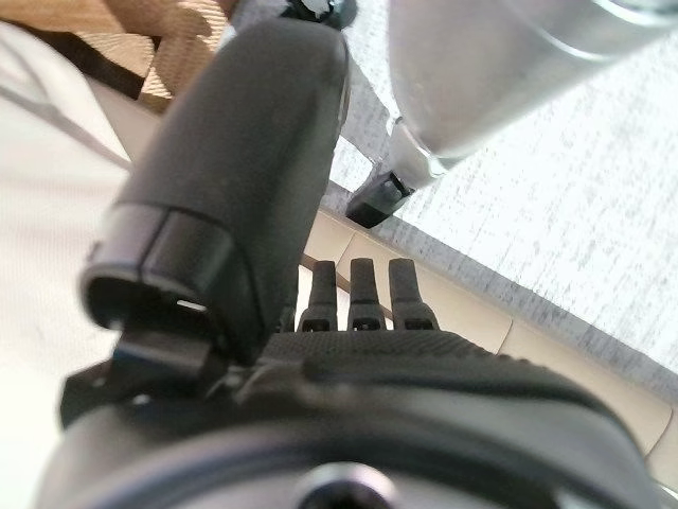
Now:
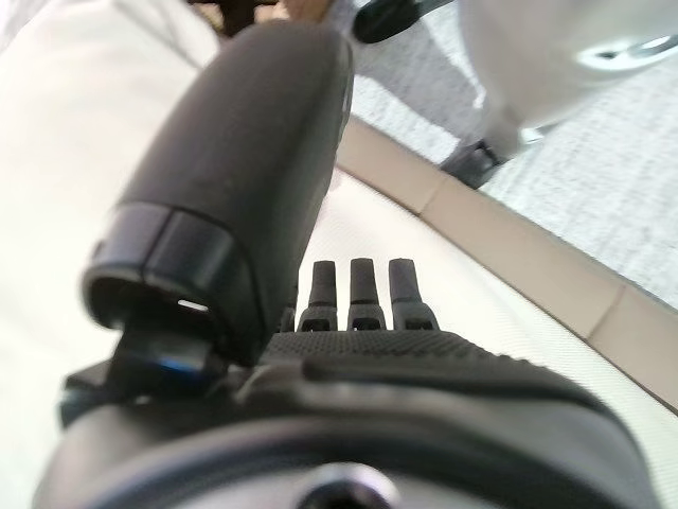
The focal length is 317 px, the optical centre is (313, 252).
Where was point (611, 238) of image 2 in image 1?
[507, 252]
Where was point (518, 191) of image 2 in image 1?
[427, 215]
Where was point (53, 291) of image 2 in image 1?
out of view
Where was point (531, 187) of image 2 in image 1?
[438, 211]
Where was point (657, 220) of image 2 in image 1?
[543, 233]
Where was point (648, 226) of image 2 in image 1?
[537, 239]
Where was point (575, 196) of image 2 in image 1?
[475, 217]
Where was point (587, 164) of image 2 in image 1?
[483, 189]
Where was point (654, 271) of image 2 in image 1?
[543, 278]
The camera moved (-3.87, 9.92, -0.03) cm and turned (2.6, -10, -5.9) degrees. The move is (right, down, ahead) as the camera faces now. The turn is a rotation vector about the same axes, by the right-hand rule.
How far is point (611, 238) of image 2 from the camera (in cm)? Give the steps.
In image 1: (507, 252)
Lens distortion: small
Without the rotation = (507, 252) rotated by (-2.6, 10, 5.9) degrees = (592, 293)
Shift in y = 293 - 238 = 55 px
Pixels from centre = 293 - 252 = 41 px
Depth = (focal length × move down - pixels from centre × move ahead) / shift = (317 × 9.92 - 41 × (-0.03)) / 55 = (3144.64 - (-1.23)) / 55 = 3145.87 / 55 = 57.2 cm
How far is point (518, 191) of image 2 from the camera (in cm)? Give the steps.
In image 1: (427, 215)
Lens distortion: small
Without the rotation = (427, 215) rotated by (-2.6, 10, 5.9) degrees = (497, 243)
Shift in y = 243 - 191 = 52 px
Pixels from centre = 243 - 252 = -9 px
Depth = (focal length × move down - pixels from centre × move ahead) / shift = (317 × 9.92 - (-9) × (-0.03)) / 52 = (3144.64 - 0.27) / 52 = 3144.37 / 52 = 60.5 cm
